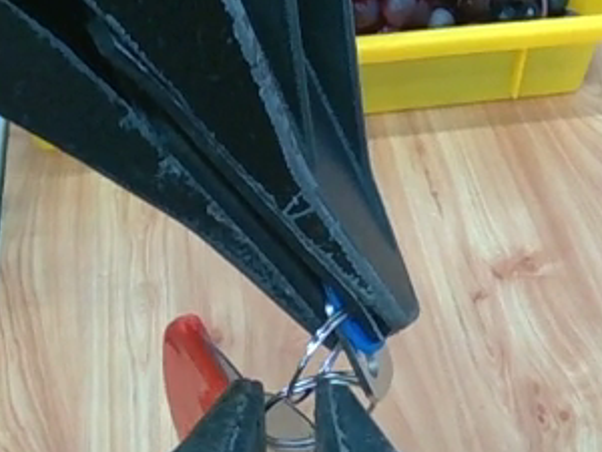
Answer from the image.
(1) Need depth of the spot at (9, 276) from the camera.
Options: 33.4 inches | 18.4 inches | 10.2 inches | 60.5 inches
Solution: 18.4 inches
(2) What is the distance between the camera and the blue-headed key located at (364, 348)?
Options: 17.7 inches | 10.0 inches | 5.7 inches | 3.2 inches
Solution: 5.7 inches
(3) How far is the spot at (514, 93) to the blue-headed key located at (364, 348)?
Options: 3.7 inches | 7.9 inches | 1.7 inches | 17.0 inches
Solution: 17.0 inches
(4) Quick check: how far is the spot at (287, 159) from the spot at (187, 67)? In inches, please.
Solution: 0.8 inches.
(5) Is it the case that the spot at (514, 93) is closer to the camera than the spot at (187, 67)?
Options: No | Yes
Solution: No
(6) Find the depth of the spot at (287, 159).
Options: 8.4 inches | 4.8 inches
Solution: 4.8 inches
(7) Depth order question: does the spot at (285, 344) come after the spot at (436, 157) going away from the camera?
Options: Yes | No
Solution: No
